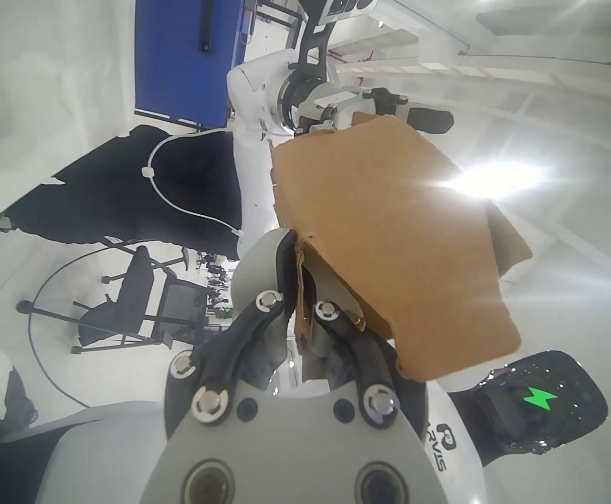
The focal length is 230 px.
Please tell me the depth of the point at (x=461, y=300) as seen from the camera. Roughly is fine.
~77 millimetres.
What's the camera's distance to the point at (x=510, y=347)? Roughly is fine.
~68 millimetres.
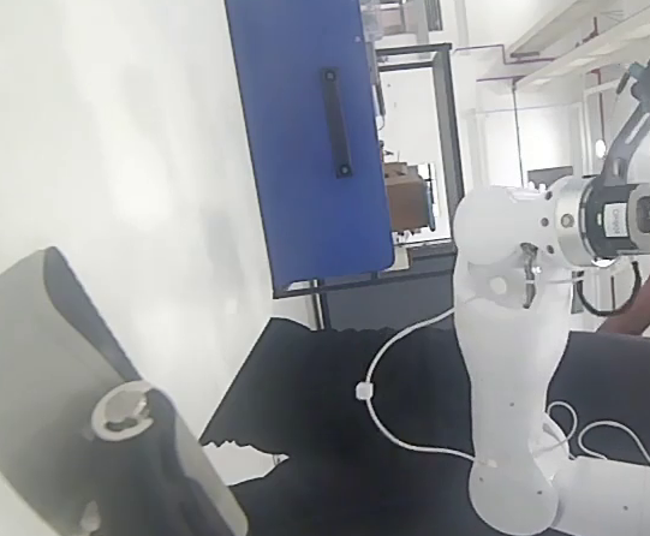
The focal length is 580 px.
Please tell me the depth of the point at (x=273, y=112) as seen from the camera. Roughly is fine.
~721 millimetres.
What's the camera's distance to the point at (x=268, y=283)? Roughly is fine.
~710 millimetres.
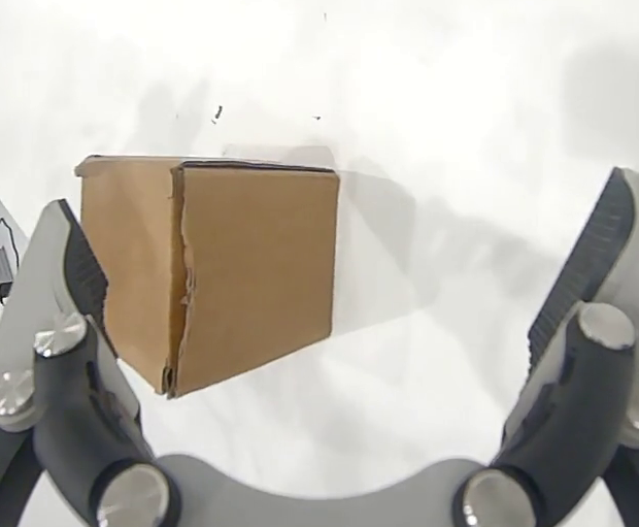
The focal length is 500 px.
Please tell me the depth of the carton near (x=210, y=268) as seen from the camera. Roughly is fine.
~176 millimetres.
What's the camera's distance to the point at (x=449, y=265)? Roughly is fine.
~190 millimetres.
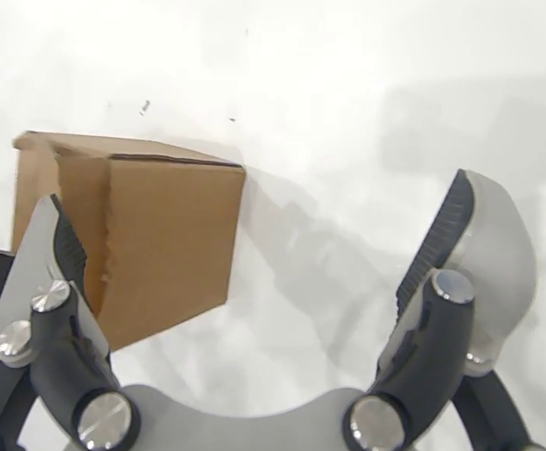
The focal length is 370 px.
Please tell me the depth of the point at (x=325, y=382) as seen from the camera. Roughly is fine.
~178 millimetres.
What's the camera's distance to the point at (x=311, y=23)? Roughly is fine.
~163 millimetres.
